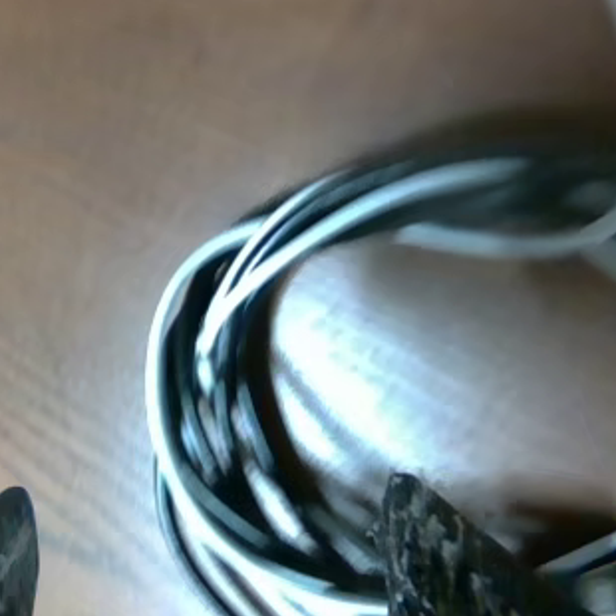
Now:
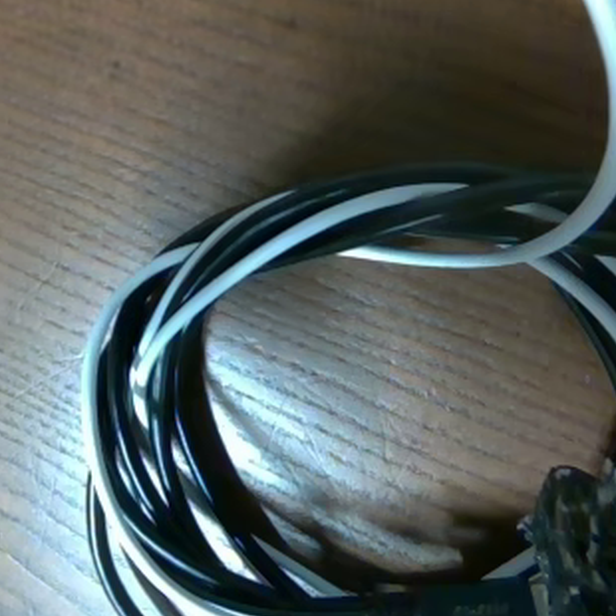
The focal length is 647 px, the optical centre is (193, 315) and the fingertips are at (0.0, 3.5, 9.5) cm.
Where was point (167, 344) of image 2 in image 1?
[230, 316]
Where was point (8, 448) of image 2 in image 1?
[93, 402]
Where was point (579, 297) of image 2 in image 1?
out of view
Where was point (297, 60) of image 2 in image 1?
[374, 41]
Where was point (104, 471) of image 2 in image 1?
[168, 434]
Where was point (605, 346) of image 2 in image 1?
out of view
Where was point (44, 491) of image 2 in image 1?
[123, 444]
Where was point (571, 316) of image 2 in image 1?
out of view
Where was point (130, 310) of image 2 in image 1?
[199, 281]
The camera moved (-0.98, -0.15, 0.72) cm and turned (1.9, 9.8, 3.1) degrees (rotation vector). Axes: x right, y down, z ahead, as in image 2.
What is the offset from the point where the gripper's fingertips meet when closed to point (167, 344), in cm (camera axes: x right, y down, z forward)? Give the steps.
Match in image 1: (230, 316)
Lens distortion: small
With the camera's turn undone = (230, 316) rotated by (-1.9, -9.8, -3.1) degrees = (120, 339)
Disparity in x = 120 - 167 = -47 px
Pixels from centre = 120 - 193 = -73 px
Depth = (focal length * move right - pixels from centre * move ahead) / disparity = (647 * (-0.98) - (-73) * 0.72) / (-47) = (-634.06 - (-52.56)) / (-47) = -581.5 / (-47) = 12.4 cm
Right of the camera = (x - centre x) * depth / focal length = (167 - 193) * 12.4 / 647 = -0.5 cm
Down from the camera = (y - centre y) * depth / focal length = (344 - 315) * 12.4 / 647 = 0.6 cm
Offset = (right, down, depth) - fingertips = (-0.5, 0.6, 12.4) - (0.0, 3.5, 9.5) = (-0.5, -2.9, 2.9) cm
Is that point where the fingertips would close? no
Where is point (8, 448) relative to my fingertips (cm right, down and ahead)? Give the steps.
Match in image 1: (93, 402)
Lens distortion: small
With the camera's turn undone = (93, 402) rotated by (-1.9, -9.8, -3.1) degrees = (-20, 437)
Disparity in x = -20 - 8 = -28 px
Pixels from centre = -20 - 193 = -213 px
Depth = (focal length * move right - pixels from centre * move ahead) / disparity = (647 * (-0.98) - (-213) * 0.72) / (-28) = (-634.06 - (-153.36)) / (-28) = -480.7 / (-28) = 17.2 cm
Right of the camera = (x - centre x) * depth / focal length = (8 - 193) * 17.2 / 647 = -4.9 cm
Down from the camera = (y - centre y) * depth / focal length = (448 - 315) * 17.2 / 647 = 3.5 cm
Offset = (right, down, depth) - fingertips = (-4.9, 3.5, 17.2) - (0.0, 3.5, 9.5) = (-4.9, 0.0, 7.7) cm
Is that point where the fingertips would close? no
